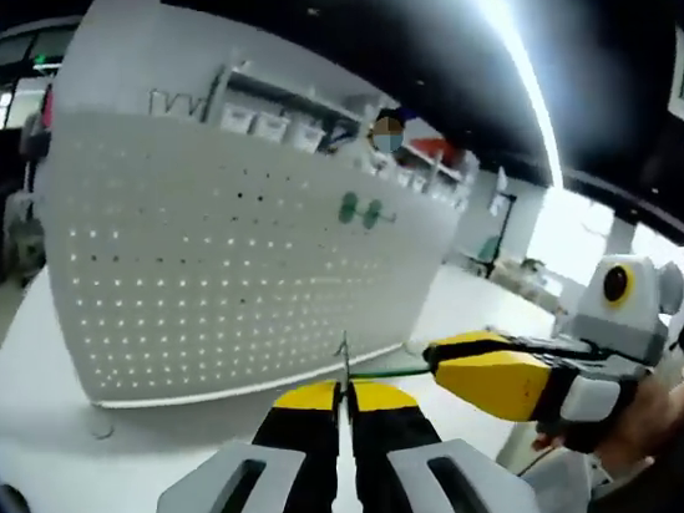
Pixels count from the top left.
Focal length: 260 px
1. What is the depth value of the white perforated mounting plate at pixel (x=237, y=275) (cm)? Round it.
30
2. What is the depth value of pixel (x=204, y=76) (cm)? Round it.
191
3. What is the depth value of pixel (x=449, y=229) (cm)? Round it.
58
4. What is the depth value of pixel (x=344, y=443) (cm)? Round it.
33
